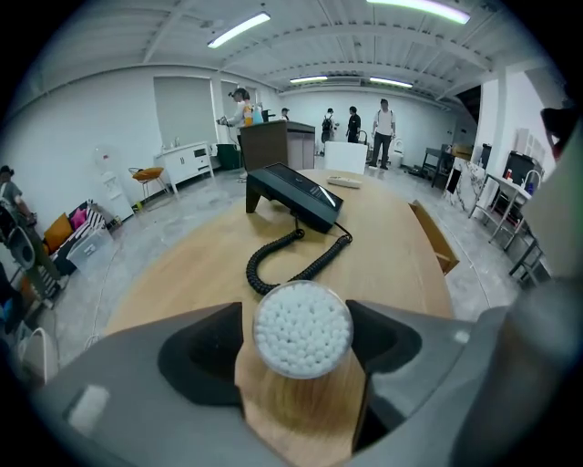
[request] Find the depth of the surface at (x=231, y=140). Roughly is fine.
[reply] 3.2 m
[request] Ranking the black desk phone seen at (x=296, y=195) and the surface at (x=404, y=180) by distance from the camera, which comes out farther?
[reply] the surface at (x=404, y=180)
